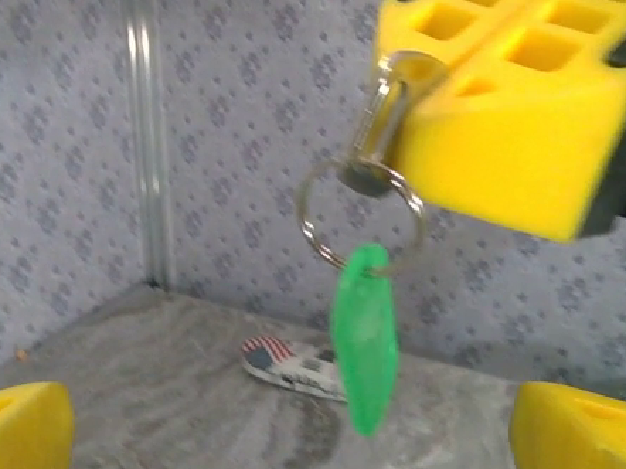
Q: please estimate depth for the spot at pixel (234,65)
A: about 81.0 centimetres
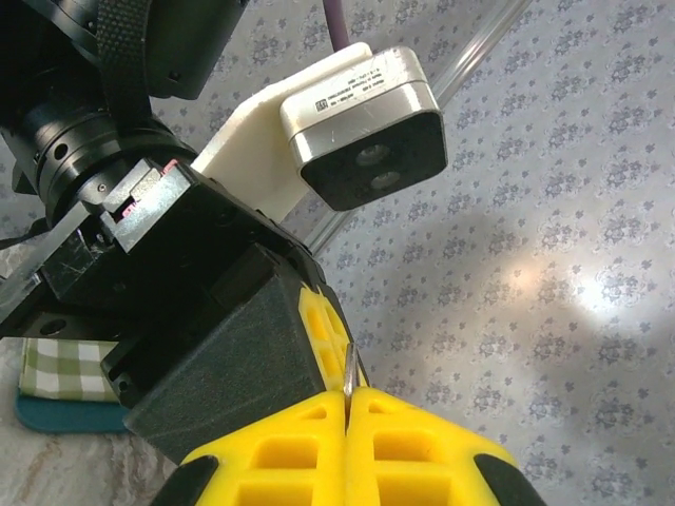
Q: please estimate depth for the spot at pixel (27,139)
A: about 14.7 centimetres
